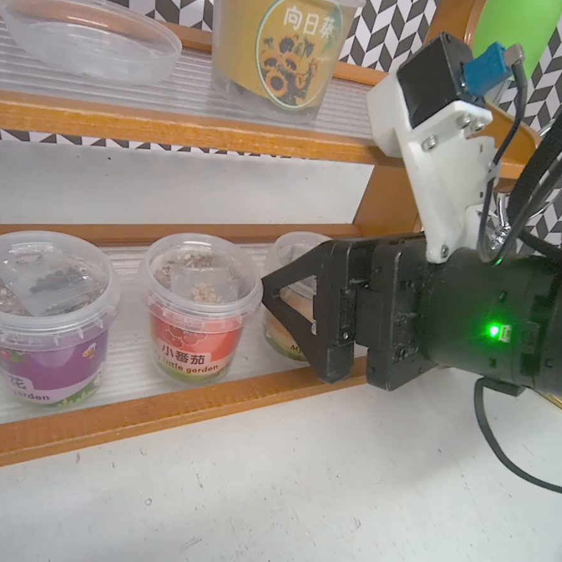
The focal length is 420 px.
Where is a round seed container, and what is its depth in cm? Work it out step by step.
Pixel: (200, 278)
Opposite edges: (150, 315), (260, 297)
Size in the image = sqrt((260 - 150)^2 + (315 - 297)^2) = 111 px
Real size ≈ 6.2 cm
Depth = focal length * real size / size in the image = 420 * 6.2 / 111 = 23.5 cm
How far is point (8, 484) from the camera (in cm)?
22.0
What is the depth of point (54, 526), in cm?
21.4
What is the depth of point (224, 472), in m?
0.259
